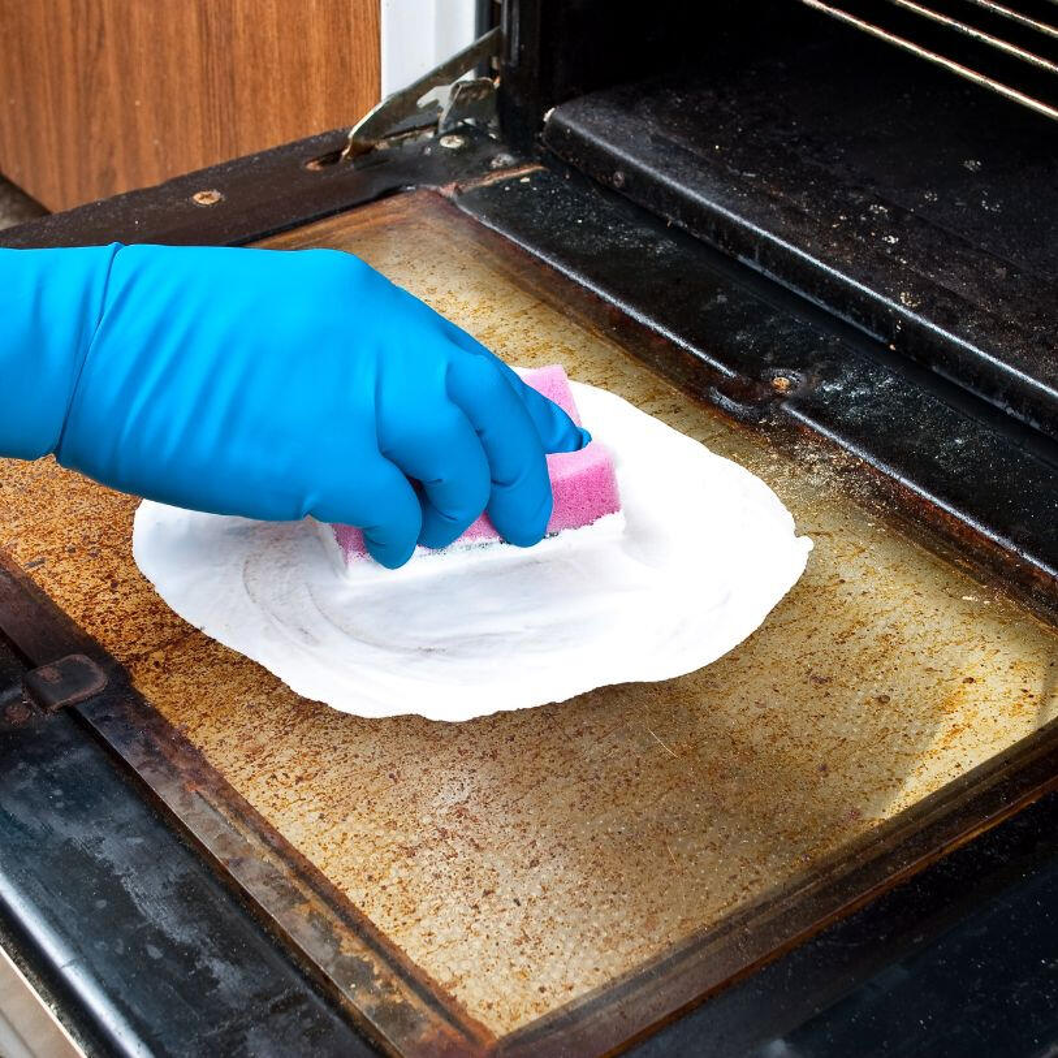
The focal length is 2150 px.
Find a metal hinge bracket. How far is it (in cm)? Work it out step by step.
Location: (64, 682)
Opposite edges: (25, 691), (106, 673)
Span in pixels = sqrt((106 - 25)**2 + (691 - 673)**2) = 83 px
True span ~ 2.5 cm
Distance = focal length * true span / span in pixels = 2150 * 2.5 / 83 = 64.8 cm
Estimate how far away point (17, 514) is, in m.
0.710
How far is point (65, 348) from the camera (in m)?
0.654
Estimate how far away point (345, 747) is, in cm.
63.8
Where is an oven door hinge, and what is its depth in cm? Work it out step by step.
Location: (439, 77)
Opposite edges: (341, 154), (501, 44)
Span in pixels = sqrt((501 - 341)**2 + (154 - 44)**2) = 194 px
True span ~ 8.0 cm
Distance = focal length * true span / span in pixels = 2150 * 8.0 / 194 = 88.7 cm
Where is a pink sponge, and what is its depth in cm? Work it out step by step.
Location: (565, 471)
Opposite edges: (346, 560), (607, 450)
Span in pixels = sqrt((607 - 346)**2 + (560 - 450)**2) = 283 px
True span ~ 9.3 cm
Distance = focal length * true span / span in pixels = 2150 * 9.3 / 283 = 70.7 cm
